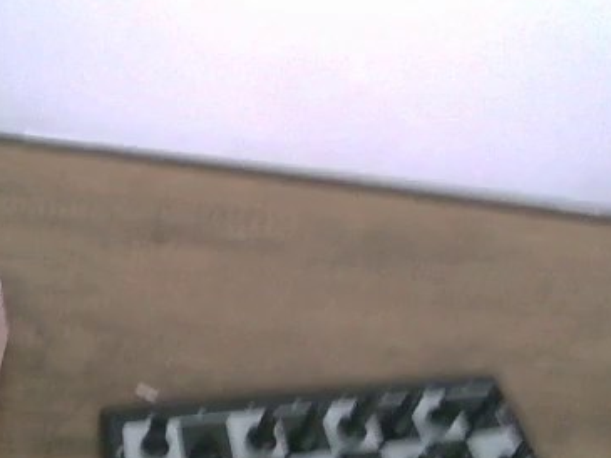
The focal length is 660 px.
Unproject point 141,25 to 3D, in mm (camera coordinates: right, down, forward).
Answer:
(-134, -165, 533)

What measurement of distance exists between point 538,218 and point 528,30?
0.183 meters

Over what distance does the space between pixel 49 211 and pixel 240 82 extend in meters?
0.197

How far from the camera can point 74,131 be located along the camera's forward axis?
0.596 meters

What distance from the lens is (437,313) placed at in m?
0.537

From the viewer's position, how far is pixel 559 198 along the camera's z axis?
710mm

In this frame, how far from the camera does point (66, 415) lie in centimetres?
39.5

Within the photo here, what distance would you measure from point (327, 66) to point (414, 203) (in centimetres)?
15.3

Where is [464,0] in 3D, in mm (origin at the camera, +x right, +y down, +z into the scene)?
(125, -180, 547)

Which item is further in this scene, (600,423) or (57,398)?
(600,423)

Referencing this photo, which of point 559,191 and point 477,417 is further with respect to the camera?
point 559,191

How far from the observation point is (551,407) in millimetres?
496

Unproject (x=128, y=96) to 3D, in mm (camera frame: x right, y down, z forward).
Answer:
(-157, -118, 576)

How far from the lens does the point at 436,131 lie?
0.635 m

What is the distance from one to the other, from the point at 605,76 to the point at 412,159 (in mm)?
178

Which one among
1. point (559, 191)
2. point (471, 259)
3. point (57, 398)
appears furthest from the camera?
point (559, 191)

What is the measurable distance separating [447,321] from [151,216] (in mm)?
255

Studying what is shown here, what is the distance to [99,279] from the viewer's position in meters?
0.478

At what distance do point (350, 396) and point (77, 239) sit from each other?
241 millimetres

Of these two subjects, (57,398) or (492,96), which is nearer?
(57,398)

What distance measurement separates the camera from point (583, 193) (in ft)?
2.319

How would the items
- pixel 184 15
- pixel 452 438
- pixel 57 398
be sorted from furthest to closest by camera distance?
1. pixel 184 15
2. pixel 452 438
3. pixel 57 398

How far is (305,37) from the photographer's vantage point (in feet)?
1.822
